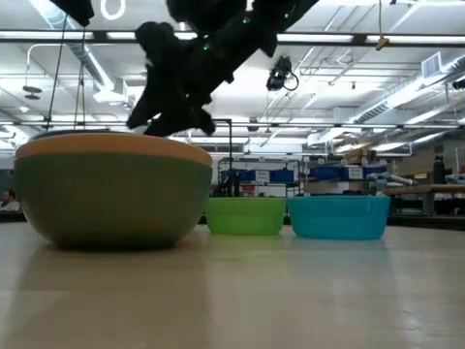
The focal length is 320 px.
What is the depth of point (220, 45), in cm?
38.9
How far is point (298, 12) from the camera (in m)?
0.420
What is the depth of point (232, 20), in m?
0.394
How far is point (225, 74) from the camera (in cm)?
40.4
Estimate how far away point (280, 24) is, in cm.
41.9
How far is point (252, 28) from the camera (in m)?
0.393
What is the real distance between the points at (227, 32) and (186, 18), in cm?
6.9
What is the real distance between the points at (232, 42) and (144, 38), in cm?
11.7
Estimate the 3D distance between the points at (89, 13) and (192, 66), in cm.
14.6
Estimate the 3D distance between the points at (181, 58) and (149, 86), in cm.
6.7
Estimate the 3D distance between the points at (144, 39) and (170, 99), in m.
0.070
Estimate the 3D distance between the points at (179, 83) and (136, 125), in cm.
7.3
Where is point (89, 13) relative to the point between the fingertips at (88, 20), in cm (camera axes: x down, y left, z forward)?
-0.1, -0.7, -1.9
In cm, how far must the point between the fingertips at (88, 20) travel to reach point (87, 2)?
2.7
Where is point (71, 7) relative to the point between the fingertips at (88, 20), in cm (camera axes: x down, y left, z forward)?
-2.0, 2.4, 0.4
